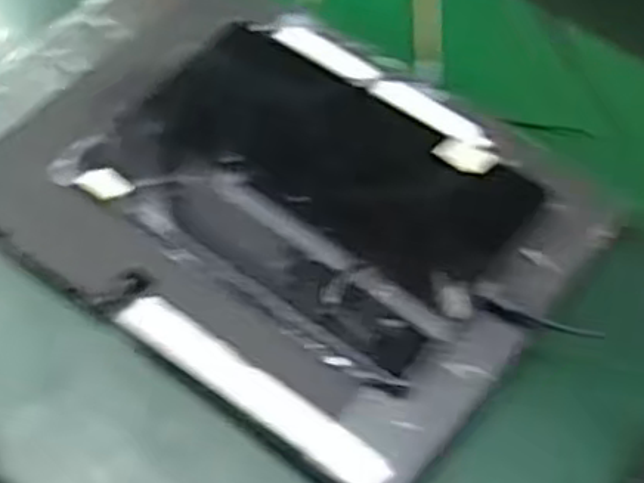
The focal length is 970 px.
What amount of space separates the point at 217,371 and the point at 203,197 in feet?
0.38

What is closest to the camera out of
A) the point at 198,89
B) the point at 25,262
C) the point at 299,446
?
the point at 299,446

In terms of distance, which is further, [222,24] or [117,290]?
[222,24]

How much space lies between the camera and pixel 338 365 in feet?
1.72

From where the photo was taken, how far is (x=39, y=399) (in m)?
0.55

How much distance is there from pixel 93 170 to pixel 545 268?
27.7 centimetres

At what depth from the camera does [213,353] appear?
53.9 cm

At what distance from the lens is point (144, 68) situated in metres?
0.65

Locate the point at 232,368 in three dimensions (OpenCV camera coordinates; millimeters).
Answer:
(-50, 70, 535)

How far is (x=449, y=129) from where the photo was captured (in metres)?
0.62

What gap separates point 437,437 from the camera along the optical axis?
509 millimetres

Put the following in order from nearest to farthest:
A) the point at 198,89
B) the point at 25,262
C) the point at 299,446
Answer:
the point at 299,446 → the point at 25,262 → the point at 198,89

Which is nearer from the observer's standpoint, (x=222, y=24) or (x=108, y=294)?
(x=108, y=294)

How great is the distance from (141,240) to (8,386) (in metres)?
0.11

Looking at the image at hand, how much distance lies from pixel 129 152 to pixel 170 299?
0.358 feet

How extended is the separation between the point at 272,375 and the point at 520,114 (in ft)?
0.78

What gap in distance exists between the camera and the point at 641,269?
1.928ft

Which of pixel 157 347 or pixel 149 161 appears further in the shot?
pixel 149 161

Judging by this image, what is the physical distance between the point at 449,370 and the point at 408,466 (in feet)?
0.18

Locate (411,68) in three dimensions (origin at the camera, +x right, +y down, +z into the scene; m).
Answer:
(0.059, -0.113, 0.636)

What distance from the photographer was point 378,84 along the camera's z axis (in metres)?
0.63

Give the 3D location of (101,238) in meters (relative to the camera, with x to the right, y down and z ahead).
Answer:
(-0.130, -0.002, 0.572)

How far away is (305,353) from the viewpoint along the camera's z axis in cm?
53.1
